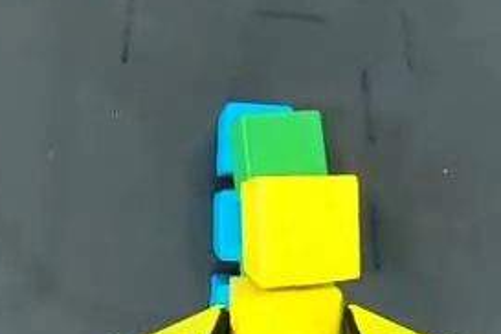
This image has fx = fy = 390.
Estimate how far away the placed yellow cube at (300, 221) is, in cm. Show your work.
Real size ≈ 3.1 cm
Opposite edges: (300, 175), (300, 287)
Size in the image = 287 - 175 = 112 px
Depth = focal length × real size / size in the image = 390 × 3.1 / 112 = 10.8 cm
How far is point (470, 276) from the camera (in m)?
0.223
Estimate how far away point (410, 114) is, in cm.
22.0
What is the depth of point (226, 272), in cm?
18.2
